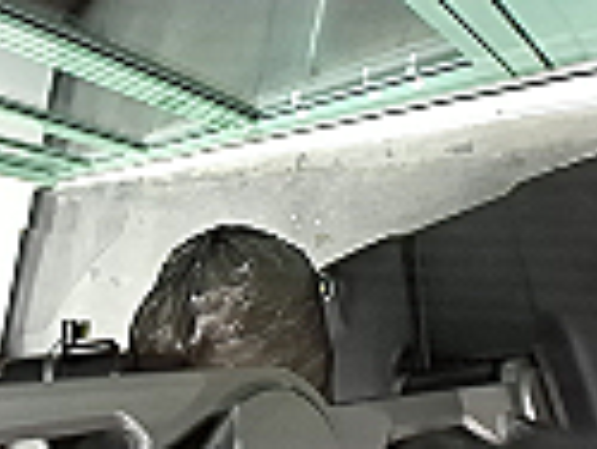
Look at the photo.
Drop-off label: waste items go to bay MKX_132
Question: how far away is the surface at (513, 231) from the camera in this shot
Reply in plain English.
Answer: Looks like 59.9 centimeters.

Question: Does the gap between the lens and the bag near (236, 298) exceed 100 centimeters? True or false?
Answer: False

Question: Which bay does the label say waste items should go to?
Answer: The label says waste items go to bay MKX_132.

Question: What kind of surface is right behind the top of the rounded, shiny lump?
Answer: A pale, flat surface

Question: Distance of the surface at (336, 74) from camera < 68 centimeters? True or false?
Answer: False

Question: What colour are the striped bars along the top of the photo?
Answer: They are pale green with dark lines.

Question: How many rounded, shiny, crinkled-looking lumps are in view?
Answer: One

